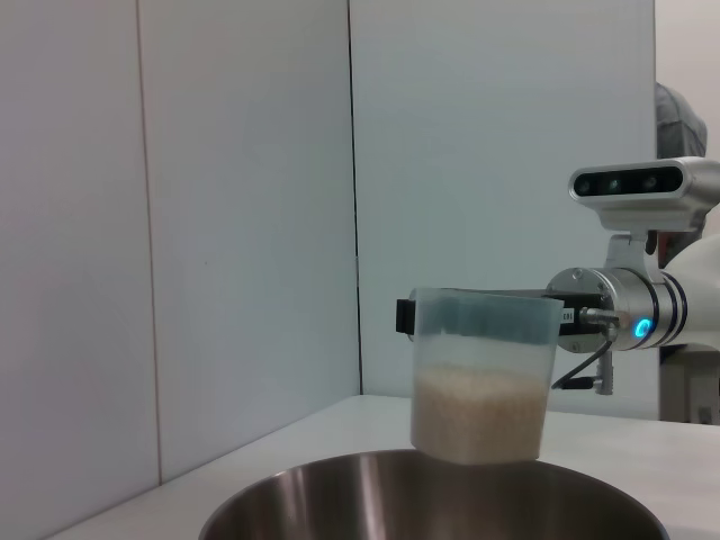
For this image, is the bowl at (270, 513) less than 30 cm away from the camera? Yes or no?
=> no
Check whether the distance from the camera to point (609, 59) exceeds 100 cm. Yes or no?
=> no
Estimate how far from the lens point (367, 144) is. (Unit: cm)
=> 96.8
What's the z-distance of point (89, 252) from the camera (cm)?
=> 58.2
What's the depth to point (152, 32) (cm)?
=> 64.6
Who is nearer to the camera, point (653, 374) or point (171, 394)?
=> point (171, 394)
